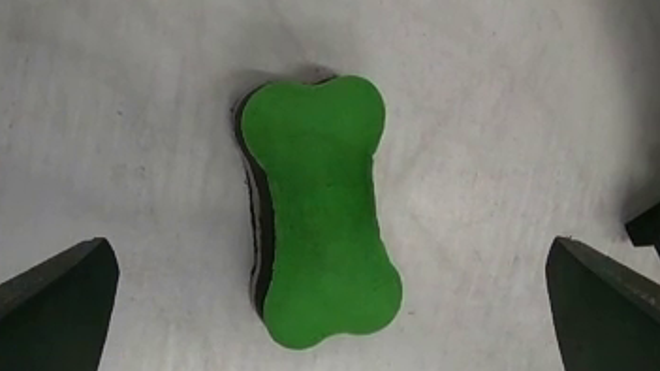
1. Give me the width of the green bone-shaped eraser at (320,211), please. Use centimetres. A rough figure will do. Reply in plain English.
The span of the green bone-shaped eraser at (320,211) from edge to edge is 4cm.
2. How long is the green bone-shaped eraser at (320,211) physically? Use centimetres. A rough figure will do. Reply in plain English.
Judging from the image, the green bone-shaped eraser at (320,211) is about 7cm long.
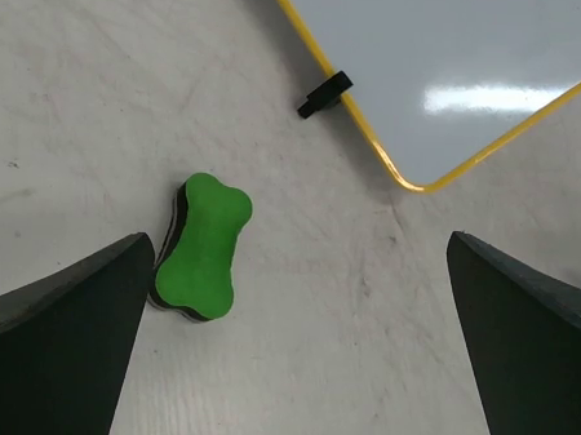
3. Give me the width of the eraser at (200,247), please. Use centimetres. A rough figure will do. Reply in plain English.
The span of the eraser at (200,247) from edge to edge is 3cm.
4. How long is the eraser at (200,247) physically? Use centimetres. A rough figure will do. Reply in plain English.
Judging from the image, the eraser at (200,247) is about 7cm long.
